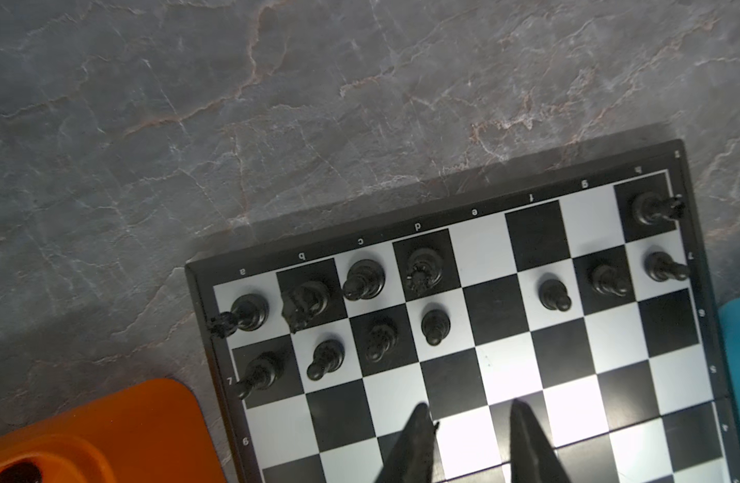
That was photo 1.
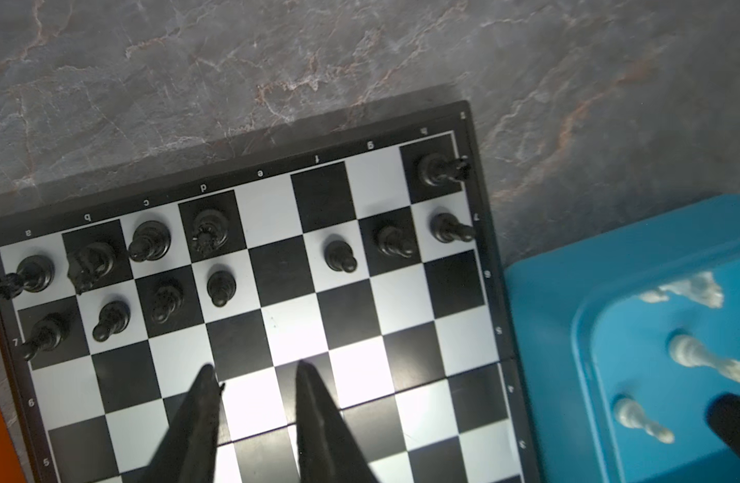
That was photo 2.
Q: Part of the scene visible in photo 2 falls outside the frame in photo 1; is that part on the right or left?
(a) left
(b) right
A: b
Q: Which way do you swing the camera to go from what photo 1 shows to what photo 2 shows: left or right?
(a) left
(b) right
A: b
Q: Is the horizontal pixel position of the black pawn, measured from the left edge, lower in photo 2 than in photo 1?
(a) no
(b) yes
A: b
